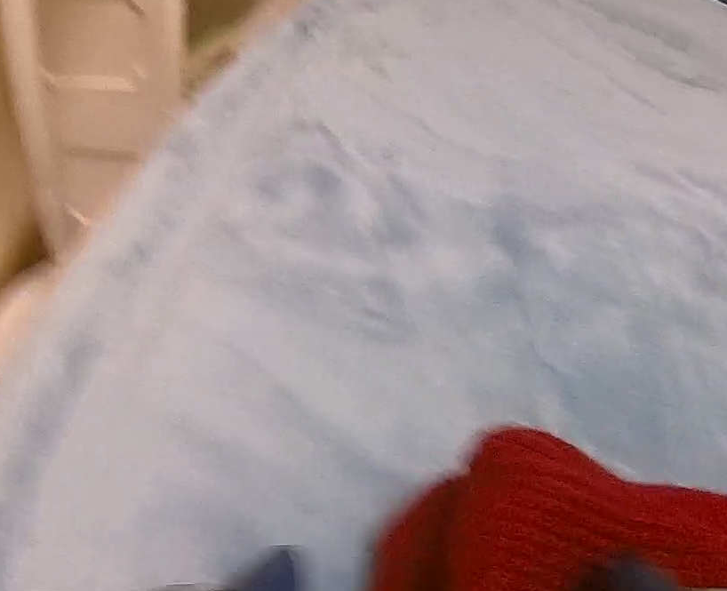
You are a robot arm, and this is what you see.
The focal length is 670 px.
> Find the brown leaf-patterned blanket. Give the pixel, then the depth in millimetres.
No brown leaf-patterned blanket in this image
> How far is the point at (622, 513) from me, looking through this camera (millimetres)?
Around 154 mm
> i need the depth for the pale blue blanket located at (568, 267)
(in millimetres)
Around 361 mm
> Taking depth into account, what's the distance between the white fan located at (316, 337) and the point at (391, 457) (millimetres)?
No white fan in this image
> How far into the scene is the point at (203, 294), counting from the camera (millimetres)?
Around 315 mm
